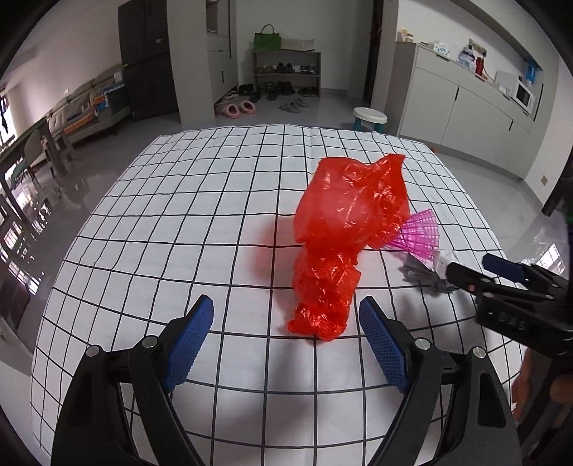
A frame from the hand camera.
Input: From where this photo was taken, how far away is the spot at pixel [273, 117]?
Output: 167.7 centimetres
Input: From where this photo was taken, how far away is the small white stool at [371, 117]?
Output: 126.0 centimetres
Input: From where this photo was taken, how far away is the crumpled red plastic bag at [344, 233]?
Output: 13.8 centimetres
